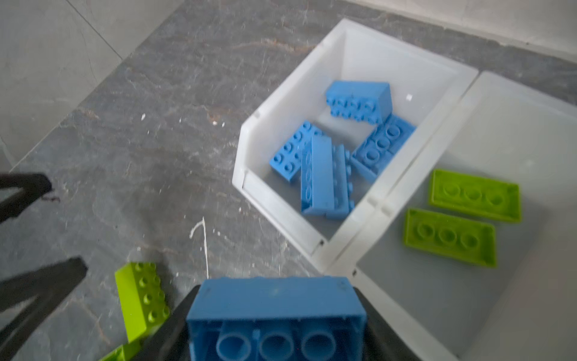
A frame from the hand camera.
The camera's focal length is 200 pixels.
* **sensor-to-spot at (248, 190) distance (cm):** 20.0
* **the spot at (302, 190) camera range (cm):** 19.6
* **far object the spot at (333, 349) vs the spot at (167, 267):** spot at (167, 267)
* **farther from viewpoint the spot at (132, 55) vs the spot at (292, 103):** spot at (132, 55)
